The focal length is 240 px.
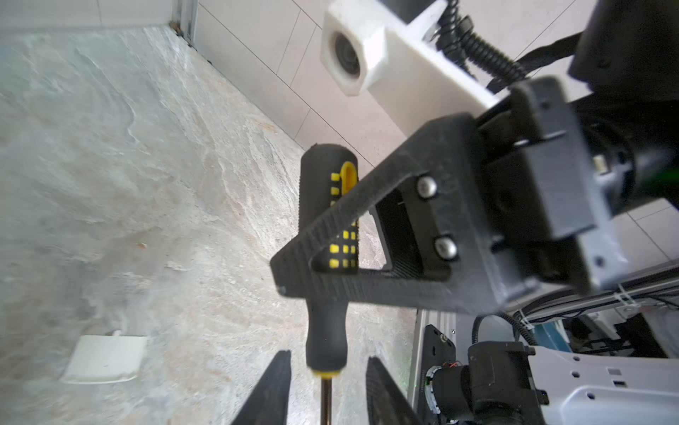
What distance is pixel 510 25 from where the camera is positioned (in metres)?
0.35

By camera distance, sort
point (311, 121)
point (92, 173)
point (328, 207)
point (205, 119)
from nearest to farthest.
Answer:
point (328, 207)
point (92, 173)
point (205, 119)
point (311, 121)

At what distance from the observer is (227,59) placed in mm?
538

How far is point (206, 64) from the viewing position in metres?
0.48

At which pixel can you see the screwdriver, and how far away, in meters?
(325, 331), 0.100 meters

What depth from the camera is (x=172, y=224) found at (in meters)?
0.30

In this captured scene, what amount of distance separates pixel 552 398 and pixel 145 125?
0.59m

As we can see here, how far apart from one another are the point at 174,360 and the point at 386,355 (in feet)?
0.95

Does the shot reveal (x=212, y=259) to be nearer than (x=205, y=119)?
Yes

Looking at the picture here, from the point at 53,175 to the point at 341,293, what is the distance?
35.5 centimetres

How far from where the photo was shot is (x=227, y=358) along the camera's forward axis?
262mm

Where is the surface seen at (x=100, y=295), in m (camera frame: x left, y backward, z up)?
(0.222, -0.232, -0.062)

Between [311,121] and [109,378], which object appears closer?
[109,378]

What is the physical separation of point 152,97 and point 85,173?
0.17 metres

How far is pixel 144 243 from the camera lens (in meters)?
0.27

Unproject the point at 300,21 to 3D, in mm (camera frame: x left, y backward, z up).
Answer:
(52, -451, 363)

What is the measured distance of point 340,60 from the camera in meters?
0.13

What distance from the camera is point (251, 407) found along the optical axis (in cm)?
6.3
